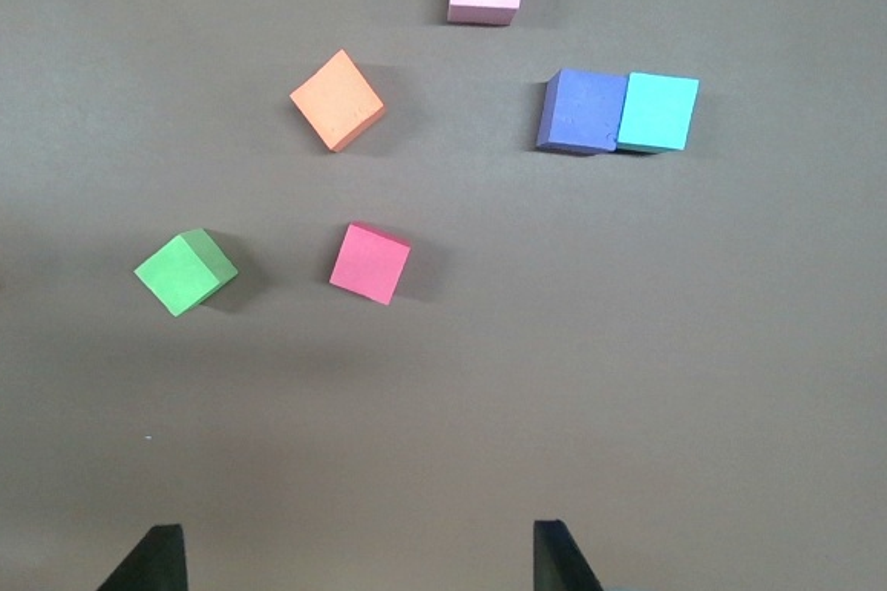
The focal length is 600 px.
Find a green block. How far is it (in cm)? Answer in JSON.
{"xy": [187, 270], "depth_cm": 56.4}
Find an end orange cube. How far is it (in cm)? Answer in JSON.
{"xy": [337, 98], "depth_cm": 52.2}
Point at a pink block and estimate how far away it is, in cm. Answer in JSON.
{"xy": [371, 259], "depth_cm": 56.2}
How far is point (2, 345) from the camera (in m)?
0.66
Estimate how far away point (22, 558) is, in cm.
72.7
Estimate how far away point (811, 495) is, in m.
0.64
